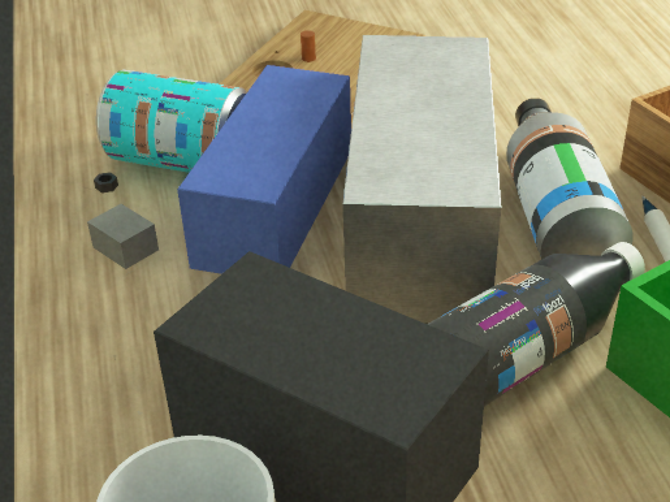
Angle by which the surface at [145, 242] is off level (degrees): 90°
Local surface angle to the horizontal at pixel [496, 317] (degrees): 13°
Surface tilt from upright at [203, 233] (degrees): 0°
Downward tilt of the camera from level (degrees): 38°
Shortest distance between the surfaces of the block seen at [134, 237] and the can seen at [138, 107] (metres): 0.06 meters
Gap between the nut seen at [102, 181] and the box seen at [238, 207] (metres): 0.10 meters
